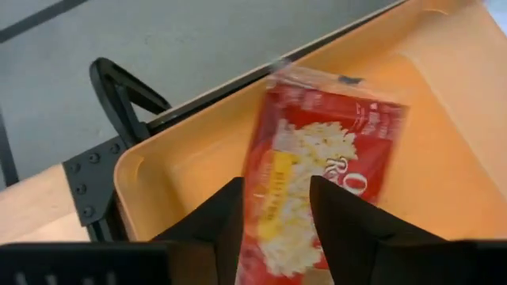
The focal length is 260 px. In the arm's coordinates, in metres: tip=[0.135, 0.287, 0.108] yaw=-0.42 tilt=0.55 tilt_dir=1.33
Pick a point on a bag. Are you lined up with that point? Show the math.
Bag: at (305, 150)
Spot straight below the gripper: (281, 191)
Error right in the picture ≈ 0.015 m
Error up in the picture ≈ 0.025 m
Picture right, in the arm's axes = (cos(yaw), sin(yaw)) = (cos(-0.42), sin(-0.42)) = (0.913, -0.408)
Picture up, in the arm's axes = (-sin(yaw), cos(yaw)) = (0.408, 0.913)
Move = error right · picture right + error up · picture up = 0.015 · (0.913, -0.408) + 0.025 · (0.408, 0.913) = (0.024, 0.017) m
Goal = tip + move = (0.135, 0.287) + (0.024, 0.017) = (0.159, 0.304) m
Distance to move = √(0.024² + 0.017²) = 0.029 m
Lined up (within 0.02 m)? 0.029 ≥ 0.02, so no
